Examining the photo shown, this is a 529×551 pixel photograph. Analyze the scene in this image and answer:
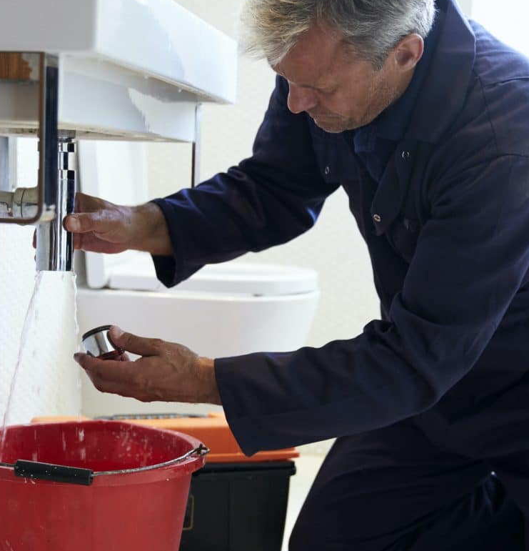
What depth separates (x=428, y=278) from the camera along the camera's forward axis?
41.4 inches

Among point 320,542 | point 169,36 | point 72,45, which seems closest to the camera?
point 72,45

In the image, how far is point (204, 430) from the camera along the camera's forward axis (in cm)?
146

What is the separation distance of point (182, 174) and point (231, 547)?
1.24m

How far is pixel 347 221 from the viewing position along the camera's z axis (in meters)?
2.44

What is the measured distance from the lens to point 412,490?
1.46m

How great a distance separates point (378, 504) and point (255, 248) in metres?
0.43

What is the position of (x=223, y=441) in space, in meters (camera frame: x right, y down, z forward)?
(-0.06, 0.25, 1.46)

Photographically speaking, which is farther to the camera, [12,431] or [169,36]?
[12,431]

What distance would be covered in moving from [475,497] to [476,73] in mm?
674

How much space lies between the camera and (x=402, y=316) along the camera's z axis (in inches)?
41.9

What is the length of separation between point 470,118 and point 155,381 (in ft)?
1.51

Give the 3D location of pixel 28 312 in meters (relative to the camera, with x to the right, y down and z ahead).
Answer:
(-0.29, 0.05, 1.17)

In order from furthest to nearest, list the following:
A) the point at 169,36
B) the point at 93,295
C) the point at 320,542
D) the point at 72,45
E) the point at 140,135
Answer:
the point at 93,295 > the point at 320,542 > the point at 140,135 > the point at 169,36 > the point at 72,45

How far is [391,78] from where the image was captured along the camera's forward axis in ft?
3.67

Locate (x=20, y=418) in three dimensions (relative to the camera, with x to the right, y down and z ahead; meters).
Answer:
(-0.40, 0.23, 1.56)

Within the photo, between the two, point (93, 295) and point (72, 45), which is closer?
point (72, 45)

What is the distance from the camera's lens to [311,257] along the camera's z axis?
247 cm

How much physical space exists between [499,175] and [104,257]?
3.49 feet

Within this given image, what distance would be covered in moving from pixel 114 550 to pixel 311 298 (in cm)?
96

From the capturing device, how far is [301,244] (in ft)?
8.09

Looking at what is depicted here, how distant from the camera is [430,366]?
1.06 metres

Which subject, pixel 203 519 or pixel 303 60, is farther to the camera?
pixel 203 519
